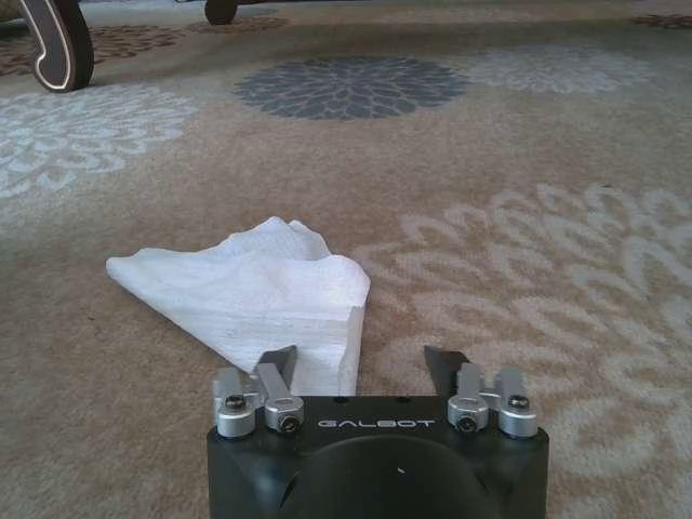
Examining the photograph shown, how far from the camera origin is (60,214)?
379 millimetres

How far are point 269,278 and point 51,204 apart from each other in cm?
25.8

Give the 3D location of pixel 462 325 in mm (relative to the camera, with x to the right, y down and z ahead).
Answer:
(72, 38, 252)

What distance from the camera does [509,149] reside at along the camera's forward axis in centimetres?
45.2

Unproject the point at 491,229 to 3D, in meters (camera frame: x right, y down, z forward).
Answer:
(0.118, -0.025, 0.332)

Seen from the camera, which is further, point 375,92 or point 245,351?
point 375,92

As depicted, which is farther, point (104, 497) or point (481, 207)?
point (481, 207)

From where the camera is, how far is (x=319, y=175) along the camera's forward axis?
42.0 centimetres

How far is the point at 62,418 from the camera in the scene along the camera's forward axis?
212mm

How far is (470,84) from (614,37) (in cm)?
48.9

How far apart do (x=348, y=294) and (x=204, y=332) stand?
8.8 centimetres

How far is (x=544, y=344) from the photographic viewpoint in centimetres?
23.9

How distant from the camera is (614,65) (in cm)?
70.6

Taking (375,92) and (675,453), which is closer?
(675,453)

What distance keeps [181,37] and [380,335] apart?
1139mm

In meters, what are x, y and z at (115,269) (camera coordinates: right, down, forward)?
(-0.154, 0.005, 0.288)

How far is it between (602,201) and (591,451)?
0.806 ft

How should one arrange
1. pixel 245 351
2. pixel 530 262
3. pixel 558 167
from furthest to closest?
pixel 558 167
pixel 530 262
pixel 245 351

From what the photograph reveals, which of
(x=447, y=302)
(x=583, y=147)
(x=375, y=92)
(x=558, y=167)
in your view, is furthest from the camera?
(x=375, y=92)

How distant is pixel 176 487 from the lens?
0.601ft

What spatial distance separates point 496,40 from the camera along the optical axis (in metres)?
0.90

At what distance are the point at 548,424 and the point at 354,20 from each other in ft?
4.13

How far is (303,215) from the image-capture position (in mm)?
360
